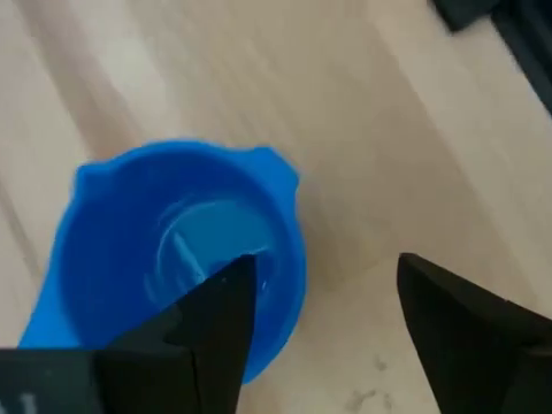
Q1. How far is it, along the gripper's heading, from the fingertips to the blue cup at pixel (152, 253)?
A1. 3.9 centimeters

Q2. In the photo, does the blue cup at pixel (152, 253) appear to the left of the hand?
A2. yes

